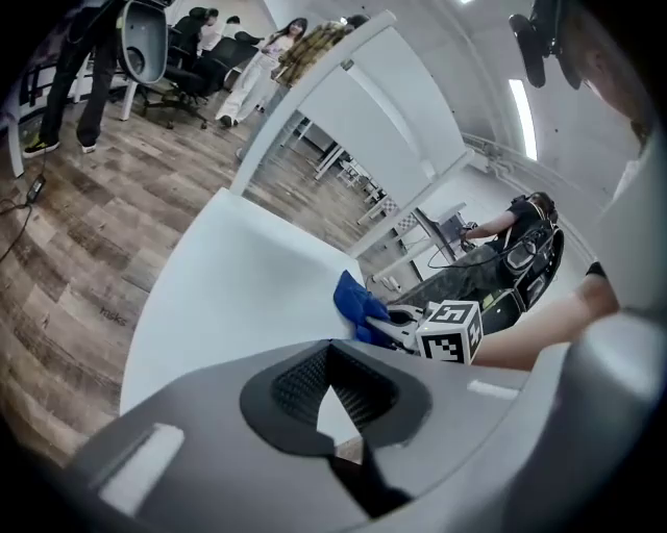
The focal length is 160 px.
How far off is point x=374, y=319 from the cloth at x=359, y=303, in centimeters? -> 4.1 centimeters
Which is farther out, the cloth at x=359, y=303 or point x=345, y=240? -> point x=345, y=240
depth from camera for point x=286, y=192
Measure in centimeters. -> 135.6 centimeters
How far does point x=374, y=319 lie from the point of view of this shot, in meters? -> 0.275 meters
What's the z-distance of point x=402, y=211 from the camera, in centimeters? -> 35.6 centimeters
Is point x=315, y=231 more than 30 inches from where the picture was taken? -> yes
